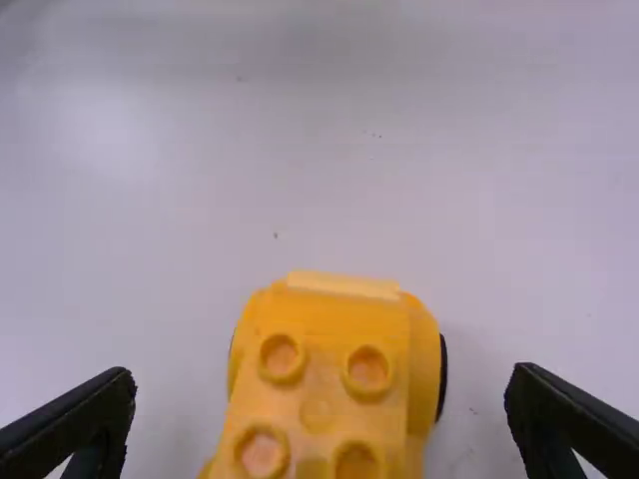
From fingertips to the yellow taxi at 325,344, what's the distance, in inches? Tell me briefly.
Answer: Close to 0.8 inches.
